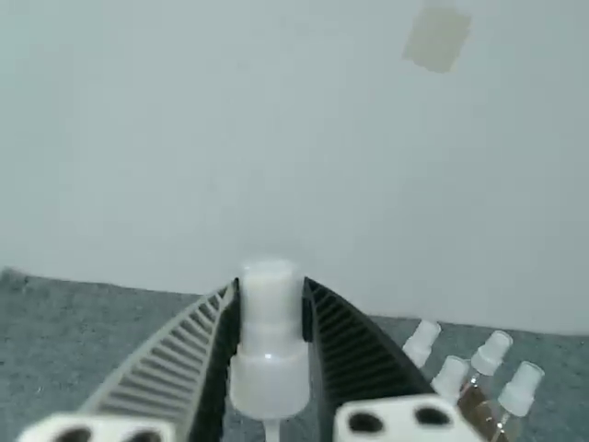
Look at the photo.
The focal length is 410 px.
(1) In three-dimensional space, how far apart are point 40,26 and point 57,21, in centimeters? A rough figure will do. Reply in plain English.
Solution: Around 2 cm, point to point.
(2) Point 69,173 is less than 30 cm from camera, true?
Solution: No.
(3) What's the z-distance of point 40,26 from the camera, in centimeters? A rough figure will do. Reply in plain English.
Solution: It's 41 cm away.
(4) Quick one: depth of point 299,390, in centimeters? A rough figure will do. Reply in plain English.
Solution: Looks like 14 cm.
(5) Could you estimate how far point 332,247 is from the camera, in centimeters? A rough figure will do. Reply in plain English.
Solution: Approximately 59 cm.
(6) Find which of point 565,157 and point 57,21 lies farther from the camera. Reply in plain English.
Solution: Point 565,157 is more distant.
